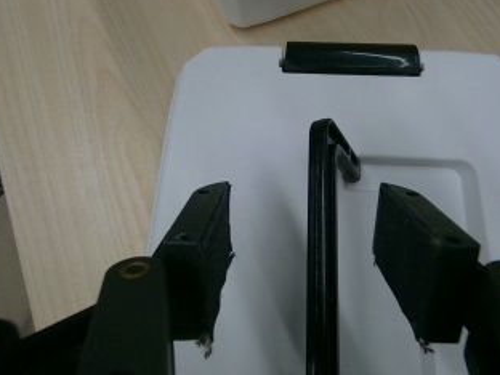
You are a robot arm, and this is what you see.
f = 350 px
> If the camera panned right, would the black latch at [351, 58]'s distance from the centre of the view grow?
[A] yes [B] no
B
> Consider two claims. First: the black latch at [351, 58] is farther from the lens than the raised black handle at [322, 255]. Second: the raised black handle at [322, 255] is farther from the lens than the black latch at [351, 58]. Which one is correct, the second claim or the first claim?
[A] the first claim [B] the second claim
A
